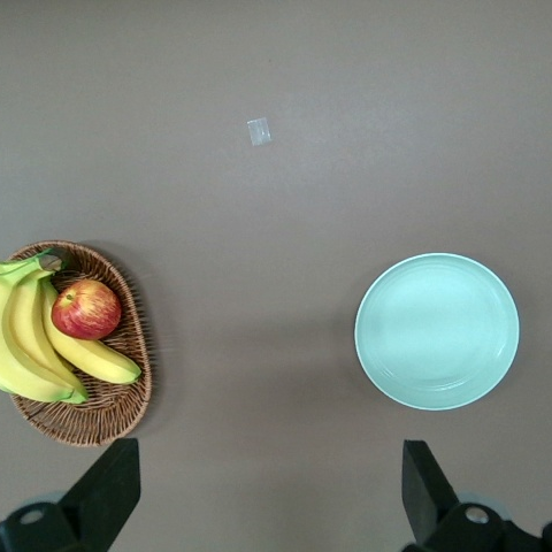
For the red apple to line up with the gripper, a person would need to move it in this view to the right.
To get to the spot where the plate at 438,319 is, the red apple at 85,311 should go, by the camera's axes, 43 cm to the right, 1 cm down and 4 cm forward.
